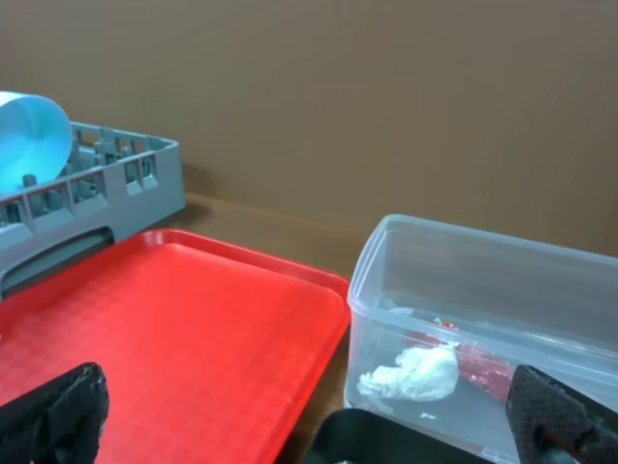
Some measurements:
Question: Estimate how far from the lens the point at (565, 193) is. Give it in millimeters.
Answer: 514 millimeters.

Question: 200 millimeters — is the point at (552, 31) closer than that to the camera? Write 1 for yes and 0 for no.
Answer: 0

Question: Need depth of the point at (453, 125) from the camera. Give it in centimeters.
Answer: 52.9 centimeters.

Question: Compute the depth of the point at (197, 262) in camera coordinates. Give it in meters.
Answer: 0.502 meters.

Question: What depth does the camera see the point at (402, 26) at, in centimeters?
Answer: 50.5 centimeters.

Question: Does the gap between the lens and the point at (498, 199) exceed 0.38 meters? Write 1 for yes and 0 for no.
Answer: 1

